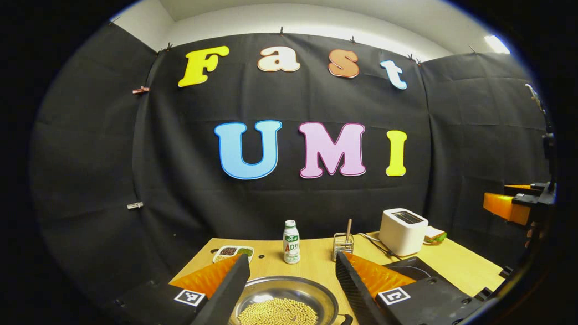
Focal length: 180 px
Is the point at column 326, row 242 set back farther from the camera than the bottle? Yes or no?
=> yes
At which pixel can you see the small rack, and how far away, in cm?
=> column 343, row 244, 57 centimetres
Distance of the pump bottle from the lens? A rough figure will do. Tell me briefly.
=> This image doesn't seem to have a pump bottle in it.
